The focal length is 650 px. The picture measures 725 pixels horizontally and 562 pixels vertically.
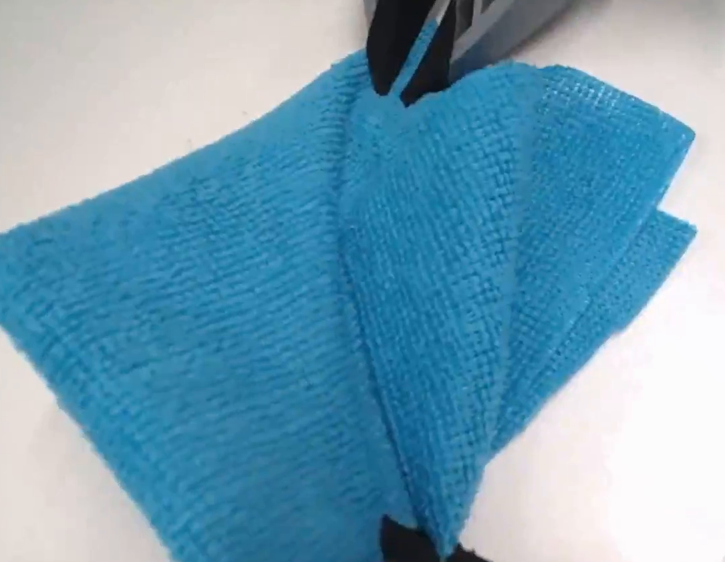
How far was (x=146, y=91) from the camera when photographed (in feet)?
0.729

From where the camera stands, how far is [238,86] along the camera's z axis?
211mm

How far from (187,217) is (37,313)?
0.040 metres

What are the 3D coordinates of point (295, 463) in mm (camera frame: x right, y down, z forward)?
(-13, 33, 121)

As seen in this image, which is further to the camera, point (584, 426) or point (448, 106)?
point (448, 106)

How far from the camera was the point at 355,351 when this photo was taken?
5.43 inches

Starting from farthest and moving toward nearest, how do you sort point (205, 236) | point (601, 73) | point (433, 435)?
point (601, 73), point (205, 236), point (433, 435)

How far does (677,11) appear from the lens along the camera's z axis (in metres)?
0.187

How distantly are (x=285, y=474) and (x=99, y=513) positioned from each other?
1.95 inches

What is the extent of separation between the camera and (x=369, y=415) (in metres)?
0.130

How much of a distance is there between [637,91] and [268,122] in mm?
98

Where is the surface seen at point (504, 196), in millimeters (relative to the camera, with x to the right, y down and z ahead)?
(30, -19, 143)

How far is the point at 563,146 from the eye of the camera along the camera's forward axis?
0.155m

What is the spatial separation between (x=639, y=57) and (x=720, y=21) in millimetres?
30

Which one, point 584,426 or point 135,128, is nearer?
point 584,426

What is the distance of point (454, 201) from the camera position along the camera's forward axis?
0.144 metres

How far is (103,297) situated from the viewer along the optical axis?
4.95 inches

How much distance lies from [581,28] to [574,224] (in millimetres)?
78

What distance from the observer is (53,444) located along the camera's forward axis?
0.498 feet

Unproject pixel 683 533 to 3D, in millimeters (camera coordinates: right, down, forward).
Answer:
(58, 44, 105)

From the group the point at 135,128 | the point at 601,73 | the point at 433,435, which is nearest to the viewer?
the point at 433,435
